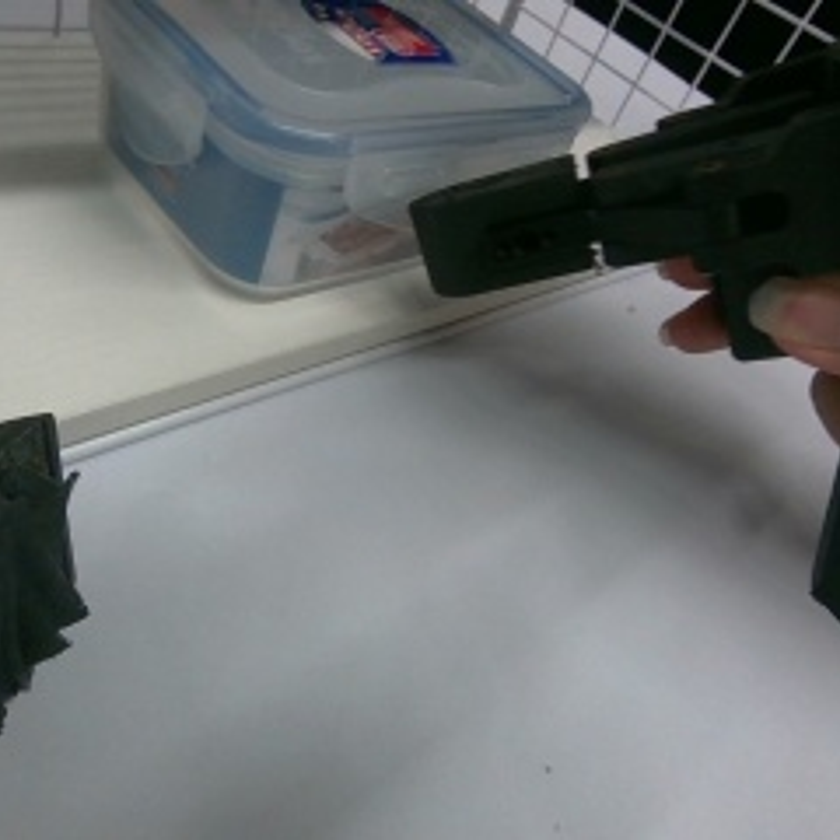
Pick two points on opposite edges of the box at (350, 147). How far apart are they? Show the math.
Physical span: about 12.9 cm
Endpoints: (113, 147), (568, 147)
Span in pixels = 568 - 113 = 455 px
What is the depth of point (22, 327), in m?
0.165
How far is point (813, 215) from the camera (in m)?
0.140
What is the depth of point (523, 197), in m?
0.173
